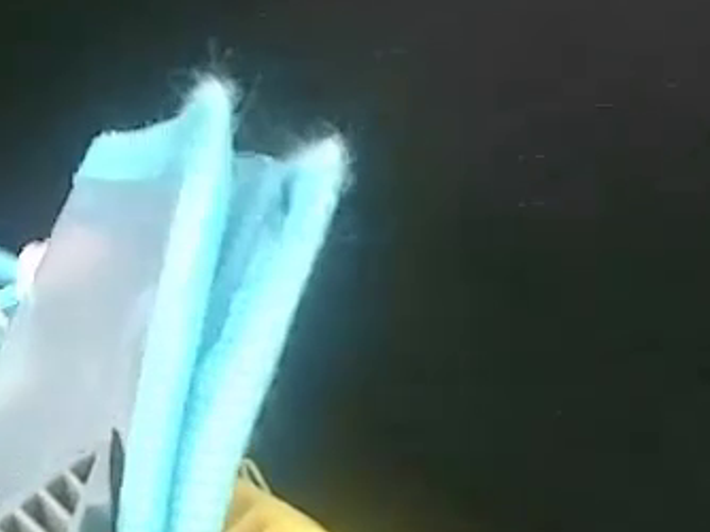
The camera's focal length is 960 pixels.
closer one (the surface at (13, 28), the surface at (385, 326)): The surface at (385, 326).
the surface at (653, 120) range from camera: 35.0 cm.
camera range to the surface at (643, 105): 35.3 cm.
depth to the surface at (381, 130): 34.1 cm.
